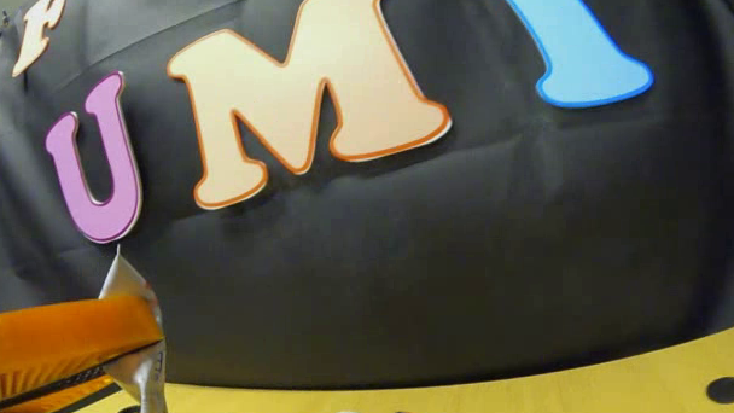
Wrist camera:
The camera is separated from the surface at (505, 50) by 0.448 m.
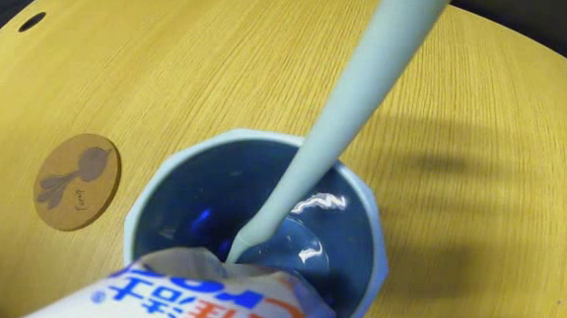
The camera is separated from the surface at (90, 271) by 0.170 m.
